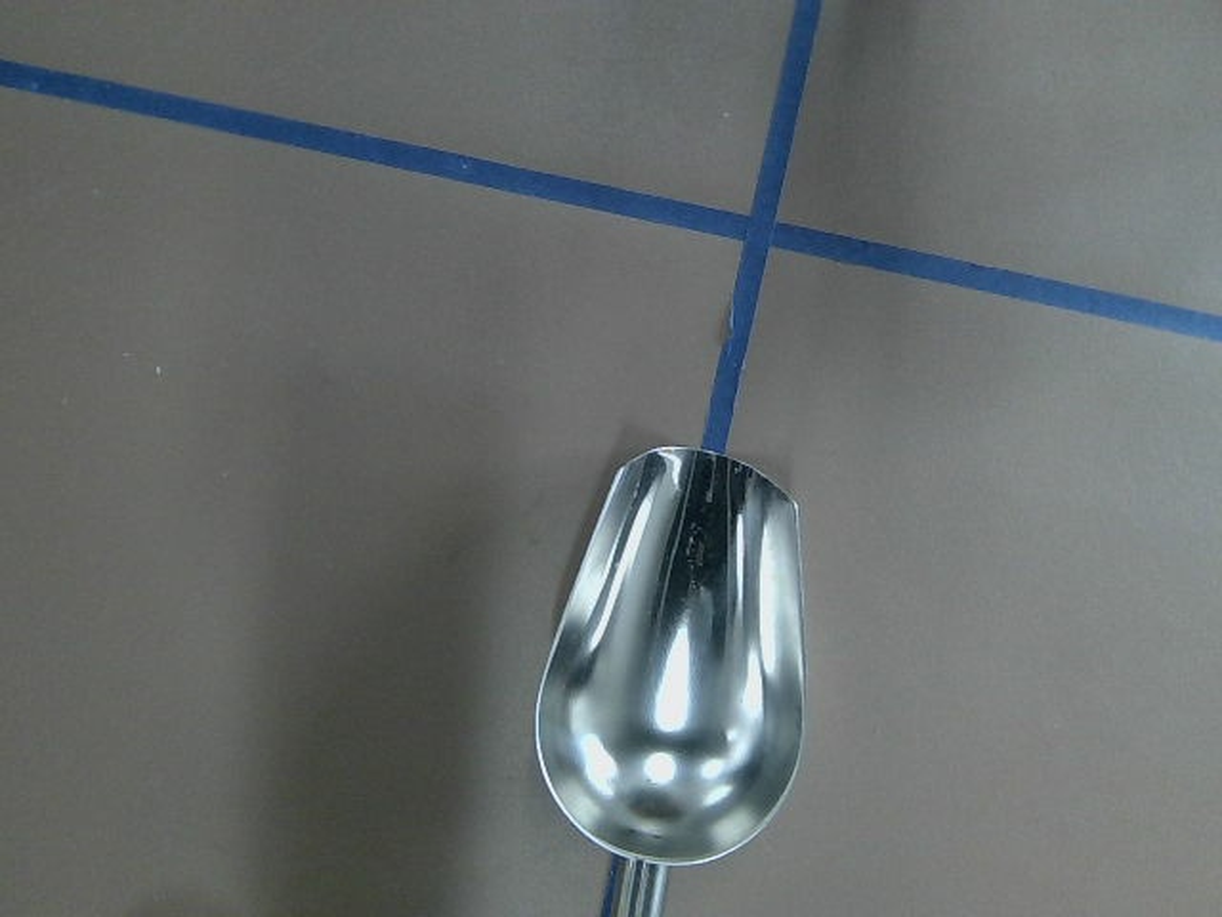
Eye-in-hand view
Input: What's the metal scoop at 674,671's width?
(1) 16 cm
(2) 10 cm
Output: 2
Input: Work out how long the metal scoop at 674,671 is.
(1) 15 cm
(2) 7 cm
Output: 1
